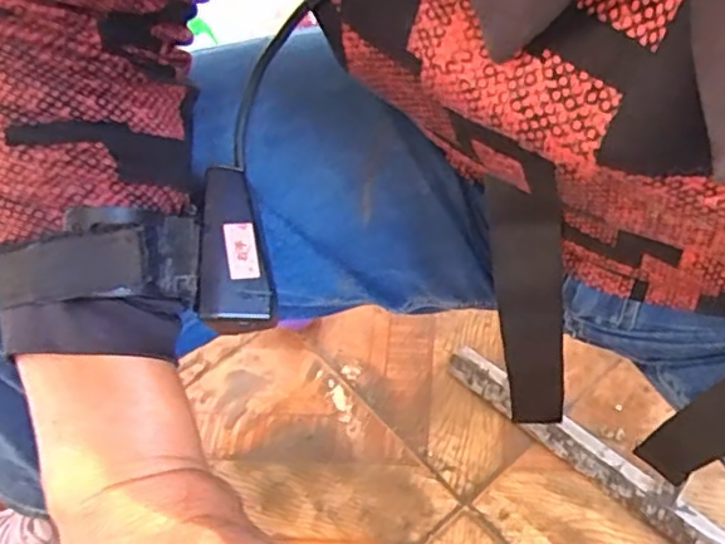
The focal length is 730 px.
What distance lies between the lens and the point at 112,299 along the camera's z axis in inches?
11.21

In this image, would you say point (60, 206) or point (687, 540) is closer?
point (60, 206)

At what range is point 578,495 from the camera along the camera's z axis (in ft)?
2.224

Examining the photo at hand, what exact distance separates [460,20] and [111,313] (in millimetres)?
168

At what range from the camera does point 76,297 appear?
0.281 meters

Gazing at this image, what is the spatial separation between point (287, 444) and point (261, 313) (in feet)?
1.547

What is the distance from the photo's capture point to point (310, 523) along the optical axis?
27.45 inches

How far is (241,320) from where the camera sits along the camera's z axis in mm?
311

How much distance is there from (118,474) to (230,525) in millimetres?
46

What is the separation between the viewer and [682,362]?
0.383 meters

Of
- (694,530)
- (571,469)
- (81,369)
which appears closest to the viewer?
(81,369)

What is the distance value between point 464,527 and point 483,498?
0.033 meters

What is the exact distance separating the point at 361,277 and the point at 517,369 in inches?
4.14

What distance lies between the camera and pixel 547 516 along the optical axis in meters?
0.670

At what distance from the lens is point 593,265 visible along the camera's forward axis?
1.081ft

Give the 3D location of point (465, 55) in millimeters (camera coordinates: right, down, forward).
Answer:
(33, -67, 223)

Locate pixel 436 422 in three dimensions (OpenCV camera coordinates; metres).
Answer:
(0.079, 0.155, 0.742)

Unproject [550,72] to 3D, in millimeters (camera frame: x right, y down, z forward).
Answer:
(54, -57, 204)

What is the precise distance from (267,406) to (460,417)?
0.675ft

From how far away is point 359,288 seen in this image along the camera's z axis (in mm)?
432

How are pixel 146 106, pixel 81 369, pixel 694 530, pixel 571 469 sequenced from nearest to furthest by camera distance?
pixel 81 369, pixel 146 106, pixel 694 530, pixel 571 469

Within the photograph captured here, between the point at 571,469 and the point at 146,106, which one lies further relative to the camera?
the point at 571,469
